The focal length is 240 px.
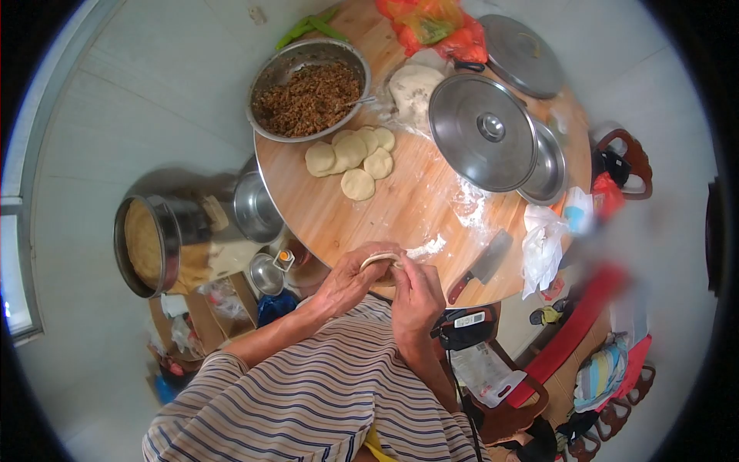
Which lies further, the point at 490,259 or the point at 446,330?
the point at 446,330

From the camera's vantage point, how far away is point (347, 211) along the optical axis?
0.684 meters

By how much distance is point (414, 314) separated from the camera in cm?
30.6

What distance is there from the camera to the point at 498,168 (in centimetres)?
55.8

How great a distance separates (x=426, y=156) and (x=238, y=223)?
899mm

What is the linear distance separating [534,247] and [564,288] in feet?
3.863

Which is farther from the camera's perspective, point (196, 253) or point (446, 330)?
point (446, 330)

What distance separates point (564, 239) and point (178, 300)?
200.1cm

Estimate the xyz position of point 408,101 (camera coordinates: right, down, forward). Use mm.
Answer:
(131, -377, 581)

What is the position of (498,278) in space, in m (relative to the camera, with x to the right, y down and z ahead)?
(0.440, 0.138, 0.664)

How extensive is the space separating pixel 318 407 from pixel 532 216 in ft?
2.505

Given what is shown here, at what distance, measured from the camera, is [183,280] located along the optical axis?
0.690 meters

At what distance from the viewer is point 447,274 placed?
0.662 metres

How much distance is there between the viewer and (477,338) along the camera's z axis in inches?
37.42

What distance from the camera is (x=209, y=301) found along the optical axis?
1.321 m

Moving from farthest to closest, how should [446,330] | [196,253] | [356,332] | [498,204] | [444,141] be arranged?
[446,330] > [196,253] > [498,204] > [444,141] > [356,332]

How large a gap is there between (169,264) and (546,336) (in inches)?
89.43

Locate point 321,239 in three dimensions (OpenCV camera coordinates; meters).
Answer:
(-0.119, 0.012, 0.700)

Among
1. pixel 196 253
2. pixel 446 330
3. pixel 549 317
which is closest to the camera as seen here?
pixel 196 253

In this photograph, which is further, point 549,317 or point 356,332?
point 549,317

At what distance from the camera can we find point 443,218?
66.0cm

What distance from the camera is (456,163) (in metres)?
0.570

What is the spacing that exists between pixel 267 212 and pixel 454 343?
1140mm
